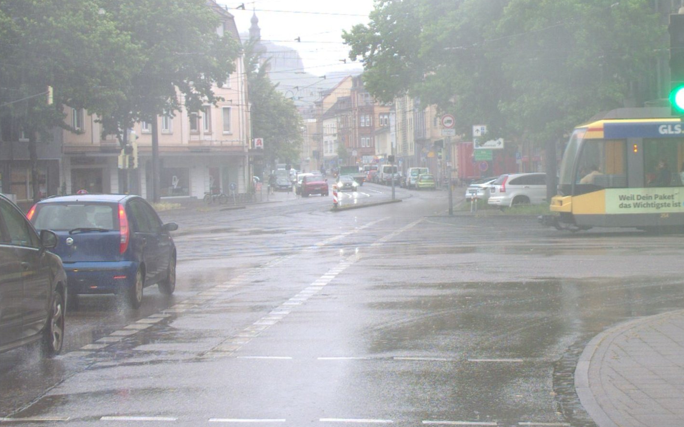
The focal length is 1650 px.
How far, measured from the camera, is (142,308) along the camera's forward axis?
20.6m

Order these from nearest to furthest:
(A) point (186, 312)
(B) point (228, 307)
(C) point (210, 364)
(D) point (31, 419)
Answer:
(D) point (31, 419)
(C) point (210, 364)
(A) point (186, 312)
(B) point (228, 307)

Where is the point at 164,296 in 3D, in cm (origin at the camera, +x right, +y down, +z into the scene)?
(-241, 112, 2231)

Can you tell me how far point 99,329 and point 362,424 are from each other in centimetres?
988

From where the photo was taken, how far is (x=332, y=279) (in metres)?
26.4

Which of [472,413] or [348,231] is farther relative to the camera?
[348,231]

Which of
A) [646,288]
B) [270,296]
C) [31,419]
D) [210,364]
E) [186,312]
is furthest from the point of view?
[270,296]

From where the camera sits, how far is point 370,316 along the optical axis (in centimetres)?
1977

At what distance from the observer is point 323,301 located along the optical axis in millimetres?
22247

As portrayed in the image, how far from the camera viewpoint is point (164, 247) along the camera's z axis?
68.9 feet

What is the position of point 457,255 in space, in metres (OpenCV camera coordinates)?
(2.26, 0.83, 32.35)

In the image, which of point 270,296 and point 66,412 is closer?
point 66,412

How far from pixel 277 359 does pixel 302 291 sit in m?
9.10

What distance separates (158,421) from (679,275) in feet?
14.4

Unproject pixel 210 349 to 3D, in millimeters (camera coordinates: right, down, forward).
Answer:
(-1277, 1308, 16031)

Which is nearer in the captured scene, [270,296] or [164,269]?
[164,269]

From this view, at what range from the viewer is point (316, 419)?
36.9 ft

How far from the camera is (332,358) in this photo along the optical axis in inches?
600

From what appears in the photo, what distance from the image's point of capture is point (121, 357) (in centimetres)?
2039

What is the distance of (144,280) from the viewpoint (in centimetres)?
2064

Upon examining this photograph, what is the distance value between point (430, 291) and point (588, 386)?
35.5 ft

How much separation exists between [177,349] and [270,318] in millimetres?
3428

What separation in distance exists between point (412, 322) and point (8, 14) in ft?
207
